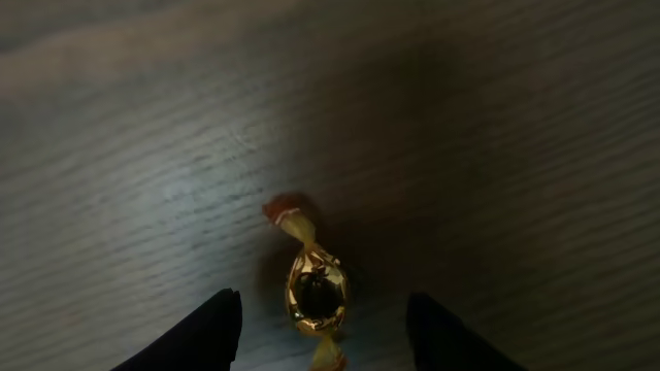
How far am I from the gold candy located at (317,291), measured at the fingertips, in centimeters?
0.4 cm.
